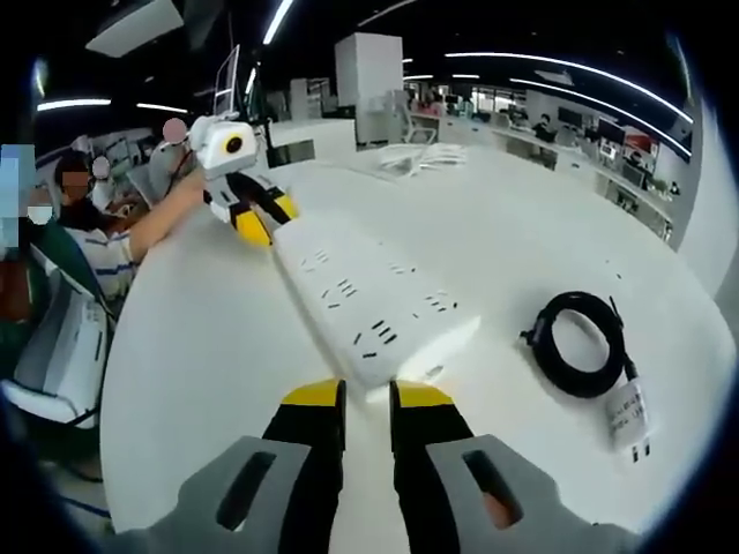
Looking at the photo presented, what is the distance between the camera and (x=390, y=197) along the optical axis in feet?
1.230

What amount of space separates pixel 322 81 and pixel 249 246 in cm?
550.2

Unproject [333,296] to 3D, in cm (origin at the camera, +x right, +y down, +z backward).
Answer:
(-2.4, 1.4, -17.2)

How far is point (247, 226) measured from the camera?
24.7cm

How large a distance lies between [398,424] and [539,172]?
88.3 cm

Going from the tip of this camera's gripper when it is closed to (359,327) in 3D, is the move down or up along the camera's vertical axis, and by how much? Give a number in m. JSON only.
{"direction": "up", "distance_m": 0.024}

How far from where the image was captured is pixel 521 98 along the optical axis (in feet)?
9.717

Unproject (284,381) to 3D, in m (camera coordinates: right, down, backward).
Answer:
(-0.055, 0.070, -0.146)

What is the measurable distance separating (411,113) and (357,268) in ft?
11.875

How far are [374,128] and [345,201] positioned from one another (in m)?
4.341

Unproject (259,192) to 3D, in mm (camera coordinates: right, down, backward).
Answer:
(-137, -108, -278)

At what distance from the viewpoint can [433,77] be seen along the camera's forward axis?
11.945 feet

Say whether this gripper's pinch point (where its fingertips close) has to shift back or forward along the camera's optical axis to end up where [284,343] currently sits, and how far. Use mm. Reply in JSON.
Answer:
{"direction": "forward", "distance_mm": 43}

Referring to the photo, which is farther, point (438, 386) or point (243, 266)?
point (243, 266)

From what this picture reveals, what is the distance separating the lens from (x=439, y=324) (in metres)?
0.142

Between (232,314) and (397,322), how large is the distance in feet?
0.480

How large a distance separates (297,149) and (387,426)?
2247mm

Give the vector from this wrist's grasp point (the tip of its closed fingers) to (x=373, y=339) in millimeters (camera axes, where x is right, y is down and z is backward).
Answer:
(-7, -18, -12)

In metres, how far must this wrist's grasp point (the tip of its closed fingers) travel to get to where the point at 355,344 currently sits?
0.027

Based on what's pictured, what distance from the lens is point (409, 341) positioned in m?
0.135

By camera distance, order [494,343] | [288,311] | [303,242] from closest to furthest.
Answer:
[494,343], [288,311], [303,242]

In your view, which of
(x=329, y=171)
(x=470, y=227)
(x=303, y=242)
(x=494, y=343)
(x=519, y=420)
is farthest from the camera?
(x=329, y=171)

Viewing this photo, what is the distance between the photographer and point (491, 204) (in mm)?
360

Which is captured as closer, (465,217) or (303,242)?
(303,242)

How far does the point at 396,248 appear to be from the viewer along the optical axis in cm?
26.2

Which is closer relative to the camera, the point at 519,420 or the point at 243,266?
the point at 519,420

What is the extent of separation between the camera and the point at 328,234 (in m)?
0.237
